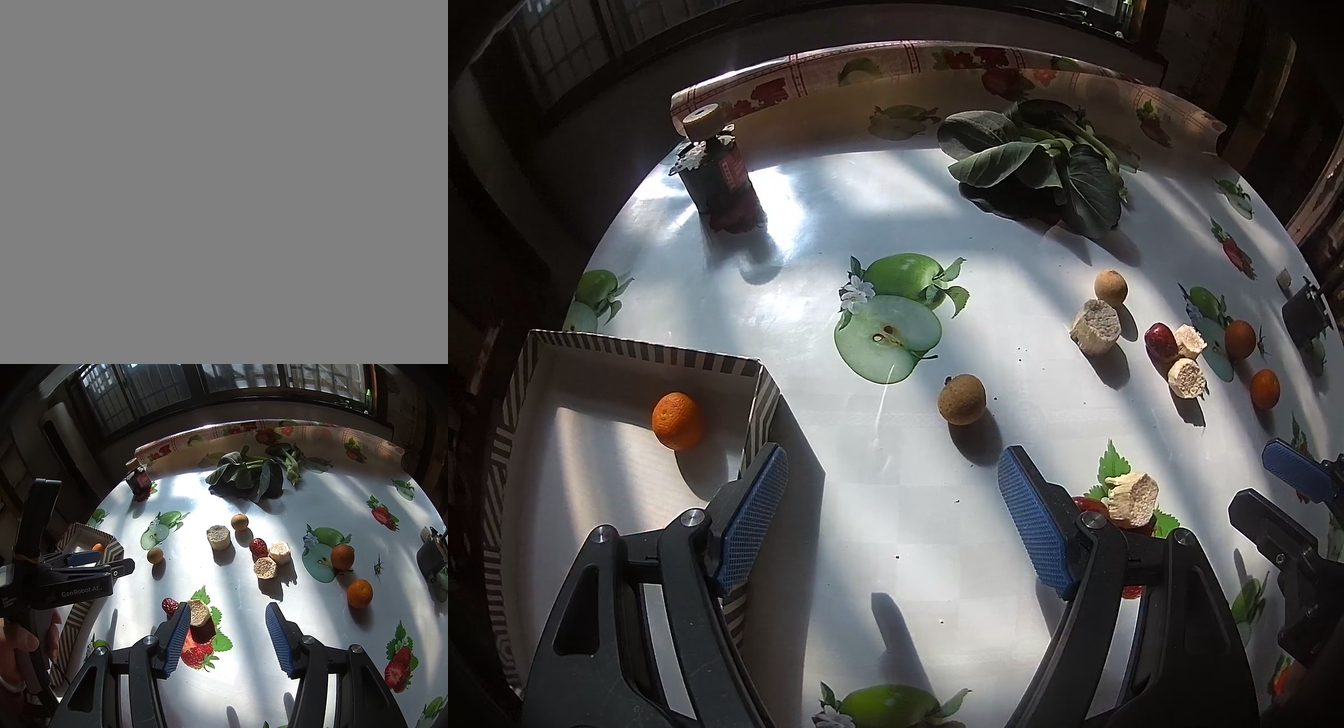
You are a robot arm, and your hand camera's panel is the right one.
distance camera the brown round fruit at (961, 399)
15.7 cm.
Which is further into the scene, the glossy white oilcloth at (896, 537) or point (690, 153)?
Point (690, 153).
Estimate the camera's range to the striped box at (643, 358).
16.3 cm.
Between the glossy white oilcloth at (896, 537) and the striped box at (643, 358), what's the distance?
17.0 cm.
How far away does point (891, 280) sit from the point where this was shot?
21.2 cm.
